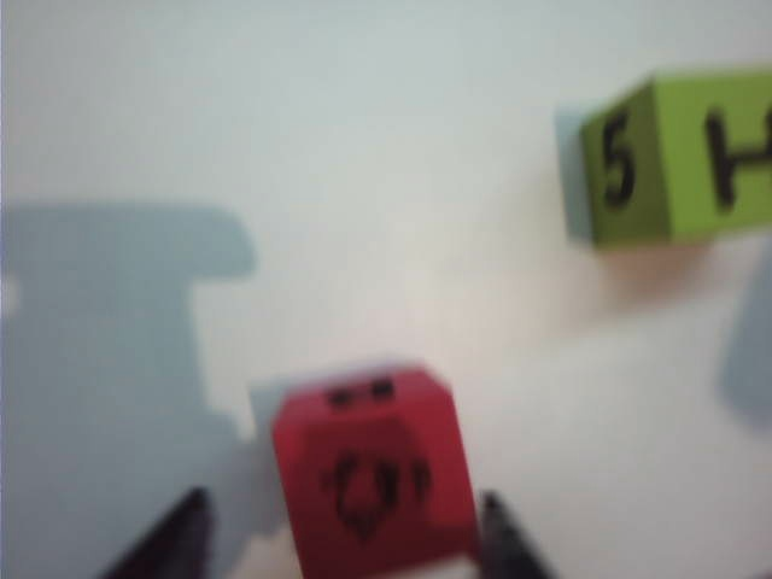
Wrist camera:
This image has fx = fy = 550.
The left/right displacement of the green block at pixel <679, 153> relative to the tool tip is 9 centimetres to the right.
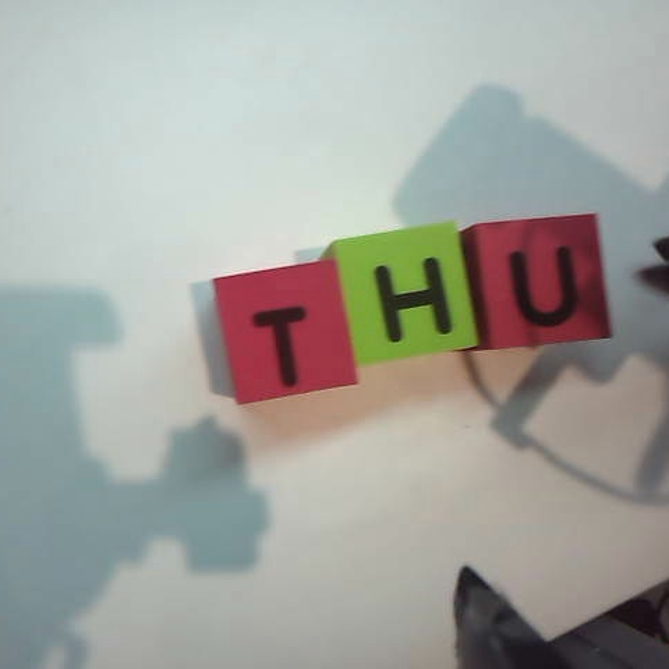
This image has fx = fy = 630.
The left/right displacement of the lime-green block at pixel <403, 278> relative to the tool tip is 6 centimetres to the right.
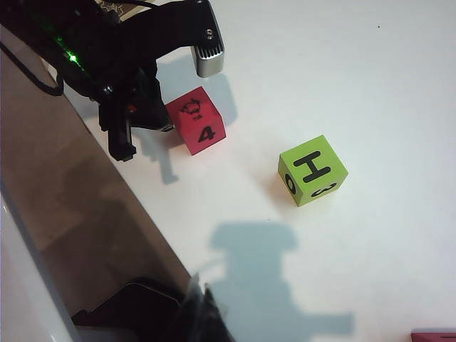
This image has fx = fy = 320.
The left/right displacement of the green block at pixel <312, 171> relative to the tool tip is 9 centimetres to the right.
